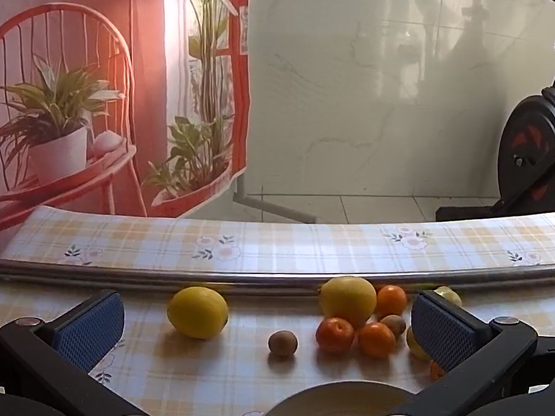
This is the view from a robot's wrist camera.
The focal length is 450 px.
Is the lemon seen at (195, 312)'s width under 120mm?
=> Yes
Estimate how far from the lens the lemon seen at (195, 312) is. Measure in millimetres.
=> I'd say 430mm.
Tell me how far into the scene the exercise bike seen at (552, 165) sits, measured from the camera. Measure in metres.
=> Somewhere near 1.144m.
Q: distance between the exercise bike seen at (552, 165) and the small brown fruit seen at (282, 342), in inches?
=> 44.3in or so.
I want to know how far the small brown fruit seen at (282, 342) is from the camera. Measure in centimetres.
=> 42.7cm from the camera.
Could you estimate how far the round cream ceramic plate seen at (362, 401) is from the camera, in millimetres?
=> That's 366mm.
